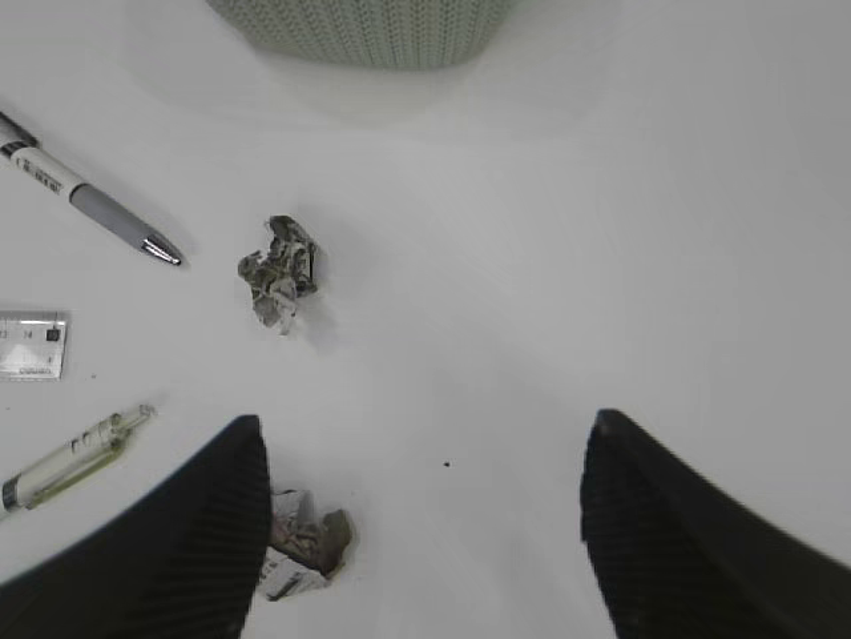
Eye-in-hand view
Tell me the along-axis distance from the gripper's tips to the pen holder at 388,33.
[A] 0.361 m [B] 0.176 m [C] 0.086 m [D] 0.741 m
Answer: B
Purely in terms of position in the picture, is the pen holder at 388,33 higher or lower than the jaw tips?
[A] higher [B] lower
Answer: A
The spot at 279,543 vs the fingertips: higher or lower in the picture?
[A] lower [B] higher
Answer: A
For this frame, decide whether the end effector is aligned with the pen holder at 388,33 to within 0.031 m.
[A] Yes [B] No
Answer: B
